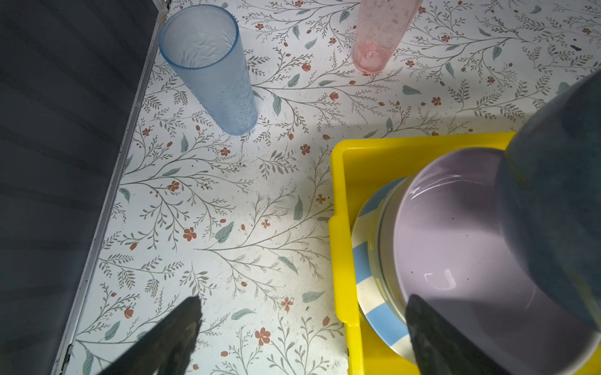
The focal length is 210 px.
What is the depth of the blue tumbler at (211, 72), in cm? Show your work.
Physical size ≈ 7.3 cm
Edges: (190, 90), (242, 48)
Size in pixels = sqrt((242 - 190)^2 + (90 - 48)^2) = 67 px
Distance from the camera = focal length * physical size / size in pixels = 210 * 7.3 / 67 = 22.9 cm
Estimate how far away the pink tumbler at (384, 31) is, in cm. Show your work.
Physical size ≈ 6.9 cm
Edges: (358, 17), (400, 40)
Size in pixels = sqrt((400 - 358)^2 + (40 - 17)^2) = 48 px
Distance from the camera = focal length * physical size / size in pixels = 210 * 6.9 / 48 = 30.2 cm
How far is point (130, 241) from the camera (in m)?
0.302
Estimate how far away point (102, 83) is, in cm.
35.3
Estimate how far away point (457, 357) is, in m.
0.064
